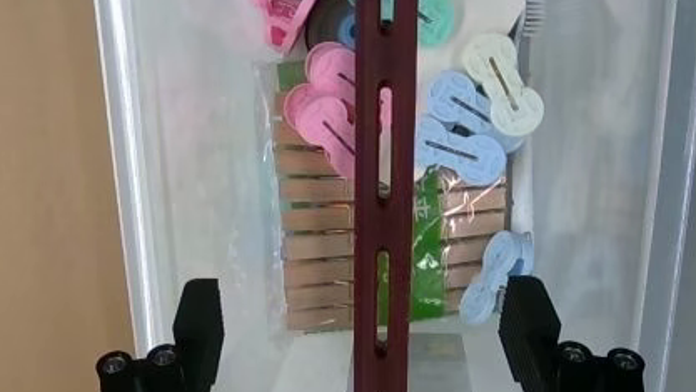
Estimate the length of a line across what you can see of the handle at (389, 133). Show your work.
Real size ≈ 1.7 cm
Opposite edges: (354, 133), (414, 133)
Size in pixels = 414 − 354 = 60 px
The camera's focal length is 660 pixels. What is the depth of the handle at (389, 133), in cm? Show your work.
Depth = focal length × real size / size in pixels = 660 × 1.7 / 60 = 18.7 cm
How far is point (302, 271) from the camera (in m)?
0.344
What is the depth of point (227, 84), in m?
0.340
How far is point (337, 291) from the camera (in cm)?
34.8
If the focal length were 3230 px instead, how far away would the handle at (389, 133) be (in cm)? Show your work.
Depth = focal length × real size / size in pixels = 3230 × 1.7 / 60 = 91.5 cm
